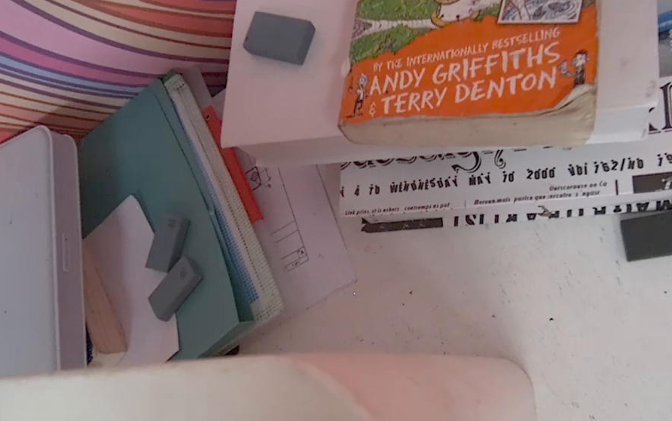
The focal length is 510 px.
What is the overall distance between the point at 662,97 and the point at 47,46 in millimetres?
441

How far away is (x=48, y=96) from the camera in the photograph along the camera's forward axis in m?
0.467

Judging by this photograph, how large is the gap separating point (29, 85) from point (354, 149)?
291 millimetres

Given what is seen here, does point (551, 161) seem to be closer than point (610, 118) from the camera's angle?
No

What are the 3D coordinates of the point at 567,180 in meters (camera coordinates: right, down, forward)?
(0.143, -0.017, 0.297)

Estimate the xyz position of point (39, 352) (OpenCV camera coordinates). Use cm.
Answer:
(-21.3, 9.9, 39.6)

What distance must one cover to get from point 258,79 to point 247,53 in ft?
0.063

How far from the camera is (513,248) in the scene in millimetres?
340

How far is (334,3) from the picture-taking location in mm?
337

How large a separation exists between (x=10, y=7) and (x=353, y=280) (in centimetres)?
30.1

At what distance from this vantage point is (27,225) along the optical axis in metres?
0.424

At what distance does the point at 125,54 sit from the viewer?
1.506 feet

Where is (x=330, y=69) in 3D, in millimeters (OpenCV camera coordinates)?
(-1, -81, 327)

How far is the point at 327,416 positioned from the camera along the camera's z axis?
79 mm

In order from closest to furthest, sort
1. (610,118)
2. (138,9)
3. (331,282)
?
1. (610,118)
2. (331,282)
3. (138,9)

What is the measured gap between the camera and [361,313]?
0.378 m

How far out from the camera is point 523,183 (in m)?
0.308

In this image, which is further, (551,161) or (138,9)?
(138,9)

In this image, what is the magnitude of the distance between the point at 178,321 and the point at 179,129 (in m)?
0.157

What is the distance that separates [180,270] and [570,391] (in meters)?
0.299

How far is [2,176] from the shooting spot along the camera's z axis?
1.470ft

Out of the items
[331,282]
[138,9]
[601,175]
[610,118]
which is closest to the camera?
[610,118]

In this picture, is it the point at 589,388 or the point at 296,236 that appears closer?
the point at 589,388
